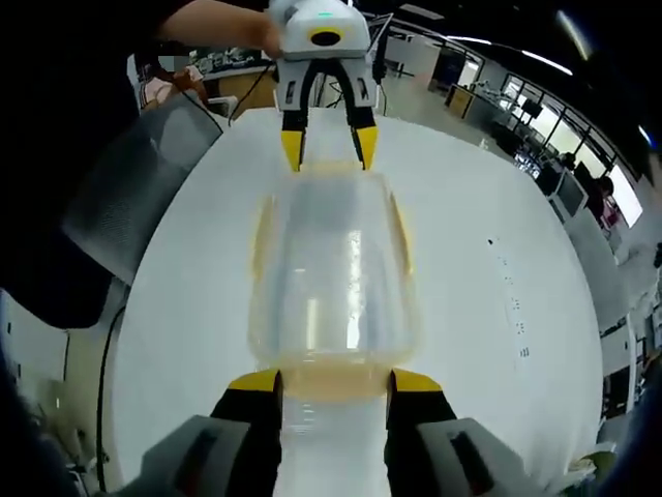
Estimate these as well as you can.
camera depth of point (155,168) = 29 cm
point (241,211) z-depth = 30 cm
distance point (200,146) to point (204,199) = 21 cm
